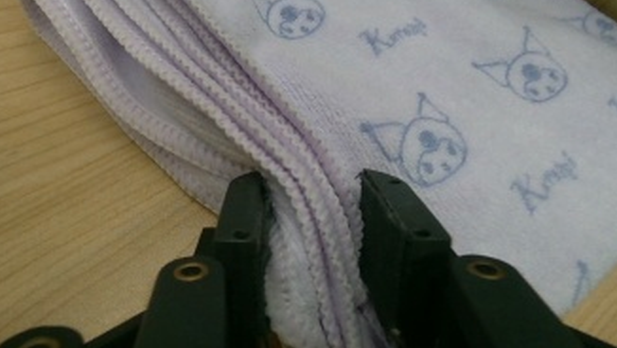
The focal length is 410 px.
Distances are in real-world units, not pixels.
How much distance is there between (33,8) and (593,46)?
179 mm

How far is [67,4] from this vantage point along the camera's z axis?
3.79 inches

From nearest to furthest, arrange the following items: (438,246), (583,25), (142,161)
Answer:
1. (438,246)
2. (142,161)
3. (583,25)

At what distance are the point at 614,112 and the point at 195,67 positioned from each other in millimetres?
127

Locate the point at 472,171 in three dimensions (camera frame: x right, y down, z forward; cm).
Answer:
(3.8, -0.1, 10.1)

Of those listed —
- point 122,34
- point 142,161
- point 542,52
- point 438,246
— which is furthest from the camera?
point 542,52

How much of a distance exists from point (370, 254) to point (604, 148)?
0.09 meters

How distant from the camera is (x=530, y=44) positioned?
14.1 centimetres

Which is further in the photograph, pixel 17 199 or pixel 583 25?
pixel 583 25

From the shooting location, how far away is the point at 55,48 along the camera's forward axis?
0.12m

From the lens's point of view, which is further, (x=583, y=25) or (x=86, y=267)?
(x=583, y=25)

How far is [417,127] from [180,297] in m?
0.08

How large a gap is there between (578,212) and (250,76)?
0.09m

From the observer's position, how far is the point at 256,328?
72 millimetres

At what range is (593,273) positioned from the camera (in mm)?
101

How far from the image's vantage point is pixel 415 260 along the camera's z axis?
7.1cm

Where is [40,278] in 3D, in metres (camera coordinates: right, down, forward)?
(-0.066, 0.026, 0.094)

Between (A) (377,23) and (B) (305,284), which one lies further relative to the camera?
(A) (377,23)

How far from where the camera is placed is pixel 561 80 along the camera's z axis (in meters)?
0.14

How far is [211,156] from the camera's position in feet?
0.31

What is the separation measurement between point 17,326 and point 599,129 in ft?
0.55

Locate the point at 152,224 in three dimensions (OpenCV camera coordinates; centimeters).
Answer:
(-4.3, 1.4, 10.8)

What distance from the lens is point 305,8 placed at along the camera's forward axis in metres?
0.13
